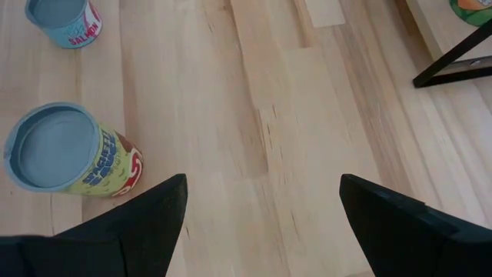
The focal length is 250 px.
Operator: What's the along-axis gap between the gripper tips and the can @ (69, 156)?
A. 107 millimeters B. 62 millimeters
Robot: B
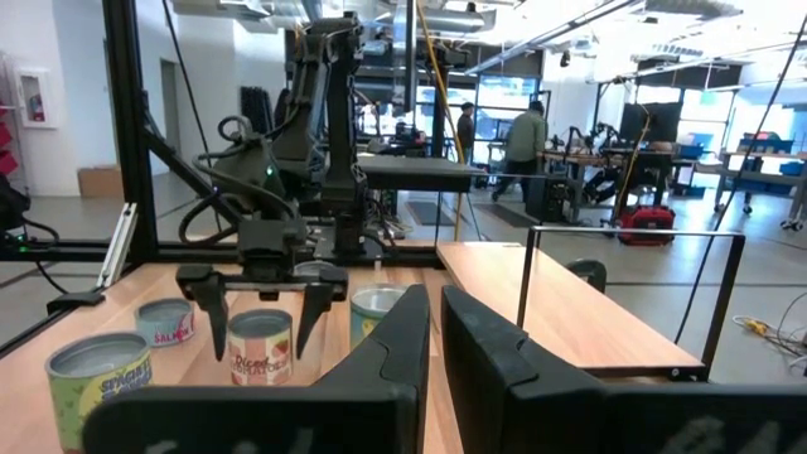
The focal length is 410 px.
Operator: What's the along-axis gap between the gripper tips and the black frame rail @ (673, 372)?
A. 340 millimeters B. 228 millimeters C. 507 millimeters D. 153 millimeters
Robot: B
